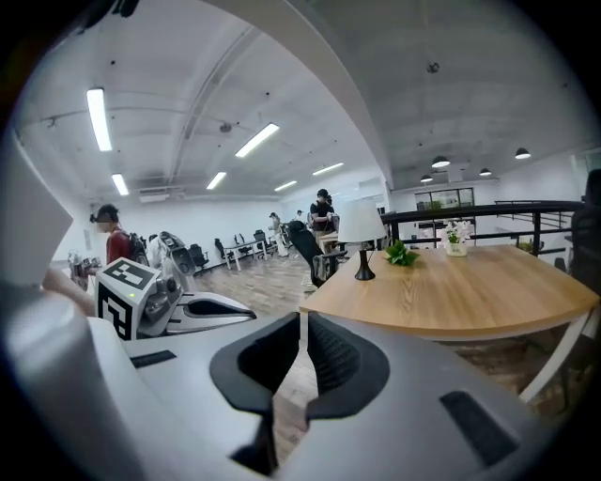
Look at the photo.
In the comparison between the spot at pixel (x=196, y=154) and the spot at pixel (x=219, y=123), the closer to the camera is the spot at pixel (x=219, y=123).
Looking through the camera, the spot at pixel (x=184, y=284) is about 1.81 m away.
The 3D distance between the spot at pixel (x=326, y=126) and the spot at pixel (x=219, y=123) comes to 2.84 m.
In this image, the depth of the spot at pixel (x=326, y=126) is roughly 3.41 m.
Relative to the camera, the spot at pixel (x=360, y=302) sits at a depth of 0.48 m.
